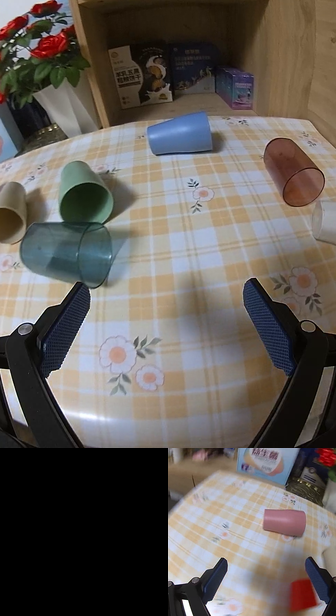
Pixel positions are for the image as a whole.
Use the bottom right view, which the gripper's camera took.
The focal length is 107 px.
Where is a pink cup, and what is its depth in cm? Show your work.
Location: (284, 523)
Endpoints: (263, 519), (305, 524)
Size in pixels = √((305 − 263)² + (524 − 519)²) = 42 px
Actual size ≈ 10.5 cm
Depth = focal length × actual size ÷ size in pixels = 107 × 10.5 ÷ 42 = 26.8 cm
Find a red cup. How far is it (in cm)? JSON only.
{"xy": [302, 594], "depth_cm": 16.9}
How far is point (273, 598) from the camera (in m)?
0.197
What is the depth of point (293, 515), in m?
0.255
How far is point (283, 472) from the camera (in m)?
0.442
